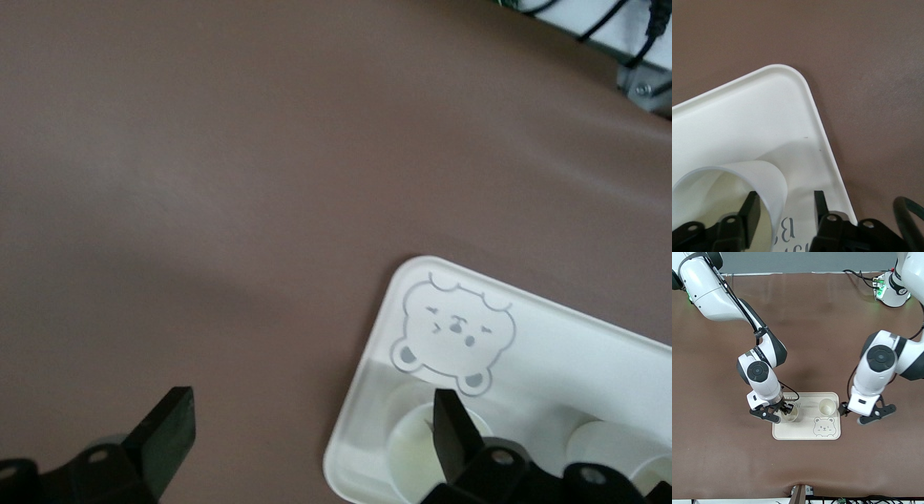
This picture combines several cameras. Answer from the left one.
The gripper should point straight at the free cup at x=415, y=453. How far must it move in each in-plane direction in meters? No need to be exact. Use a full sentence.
Pointing the fingers straight at the free cup at x=415, y=453 calls for a shift of 0.06 metres right and 0.08 metres down.
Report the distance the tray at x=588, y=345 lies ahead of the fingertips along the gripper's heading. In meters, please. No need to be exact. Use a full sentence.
In the pointing direction, the distance still to close between the jaws and the tray at x=588, y=345 is 0.19 metres.
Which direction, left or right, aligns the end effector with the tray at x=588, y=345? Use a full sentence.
To grasp the tray at x=588, y=345, the jaws have to slide right.
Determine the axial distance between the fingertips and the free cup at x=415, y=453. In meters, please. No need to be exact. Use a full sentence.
The axial distance from the jaws to the free cup at x=415, y=453 is 0.10 metres.
